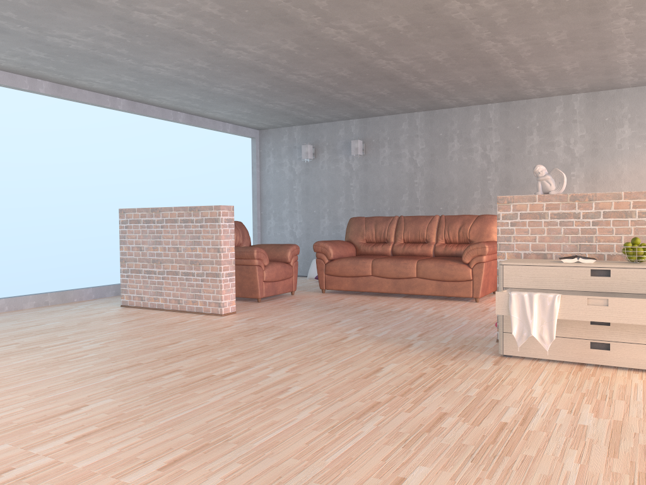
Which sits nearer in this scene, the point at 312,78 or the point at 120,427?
the point at 120,427

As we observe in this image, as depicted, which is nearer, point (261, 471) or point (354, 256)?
point (261, 471)

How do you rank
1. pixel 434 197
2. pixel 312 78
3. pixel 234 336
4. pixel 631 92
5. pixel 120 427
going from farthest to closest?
1. pixel 434 197
2. pixel 631 92
3. pixel 312 78
4. pixel 234 336
5. pixel 120 427

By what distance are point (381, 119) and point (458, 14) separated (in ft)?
13.4

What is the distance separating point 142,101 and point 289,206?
2.97m

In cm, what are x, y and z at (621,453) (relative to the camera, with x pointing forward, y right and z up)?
(210, 112, -79)

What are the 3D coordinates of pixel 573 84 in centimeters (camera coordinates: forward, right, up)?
(659, 295, 185)

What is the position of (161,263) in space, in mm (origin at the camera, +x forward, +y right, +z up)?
(5713, -1646, -216)

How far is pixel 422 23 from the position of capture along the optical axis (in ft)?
14.8

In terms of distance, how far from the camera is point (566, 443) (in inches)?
86.5

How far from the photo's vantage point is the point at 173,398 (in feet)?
9.29

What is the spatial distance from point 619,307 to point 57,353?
3.56 meters

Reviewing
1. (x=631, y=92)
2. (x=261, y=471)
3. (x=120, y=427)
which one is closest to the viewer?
(x=261, y=471)

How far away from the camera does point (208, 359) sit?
363 centimetres

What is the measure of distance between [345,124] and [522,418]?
6.77 meters

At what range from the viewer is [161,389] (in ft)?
9.76

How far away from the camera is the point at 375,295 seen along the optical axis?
6764 millimetres

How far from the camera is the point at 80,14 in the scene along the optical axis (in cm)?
422

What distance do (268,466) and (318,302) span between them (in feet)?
13.6

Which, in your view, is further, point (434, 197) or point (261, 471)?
point (434, 197)

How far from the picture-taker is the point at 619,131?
6.84 m

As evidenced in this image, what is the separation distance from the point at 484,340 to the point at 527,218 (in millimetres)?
938

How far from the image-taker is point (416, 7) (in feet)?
13.6
